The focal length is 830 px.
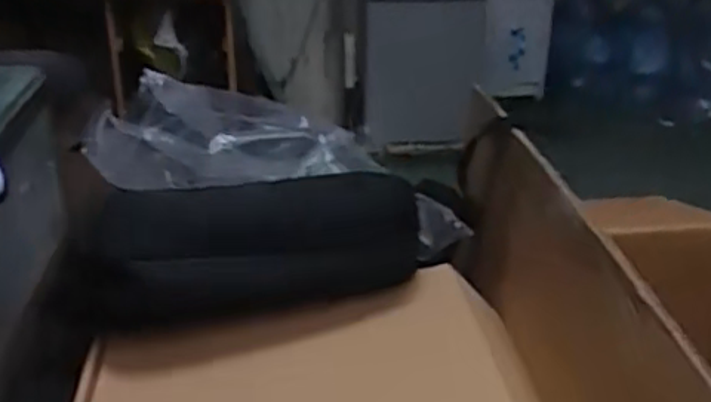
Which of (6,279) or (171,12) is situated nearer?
(6,279)

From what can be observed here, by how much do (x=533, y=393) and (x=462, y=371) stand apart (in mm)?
357

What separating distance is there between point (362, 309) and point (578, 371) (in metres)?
0.409

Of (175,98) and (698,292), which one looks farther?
(698,292)

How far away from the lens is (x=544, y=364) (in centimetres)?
102.1

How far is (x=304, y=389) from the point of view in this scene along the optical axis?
72.9 cm

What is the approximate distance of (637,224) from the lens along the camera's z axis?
1.077 meters

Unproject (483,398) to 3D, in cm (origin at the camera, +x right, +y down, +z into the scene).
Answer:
(11.8, 18.1, 75.9)

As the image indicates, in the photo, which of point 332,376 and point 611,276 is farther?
point 611,276

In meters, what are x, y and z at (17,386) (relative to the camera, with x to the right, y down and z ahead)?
(-0.266, 0.145, 0.658)

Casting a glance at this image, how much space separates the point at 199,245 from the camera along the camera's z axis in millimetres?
676

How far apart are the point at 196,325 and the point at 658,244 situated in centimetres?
62.2

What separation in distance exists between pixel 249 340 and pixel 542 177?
0.954ft

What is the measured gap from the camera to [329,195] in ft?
2.430

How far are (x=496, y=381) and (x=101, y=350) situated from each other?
34.9cm

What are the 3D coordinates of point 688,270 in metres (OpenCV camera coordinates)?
(0.423, 0.089, 1.045)

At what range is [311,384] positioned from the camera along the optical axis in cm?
72.9

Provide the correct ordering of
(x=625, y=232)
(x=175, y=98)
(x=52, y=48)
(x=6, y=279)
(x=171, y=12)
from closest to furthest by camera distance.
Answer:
(x=6, y=279)
(x=175, y=98)
(x=625, y=232)
(x=52, y=48)
(x=171, y=12)

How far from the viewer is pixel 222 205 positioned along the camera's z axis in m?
0.712

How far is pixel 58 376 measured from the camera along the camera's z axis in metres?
0.658

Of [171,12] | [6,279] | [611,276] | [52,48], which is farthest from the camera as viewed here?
[171,12]

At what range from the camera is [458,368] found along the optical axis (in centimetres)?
74.5

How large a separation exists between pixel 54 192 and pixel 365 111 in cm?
194.6
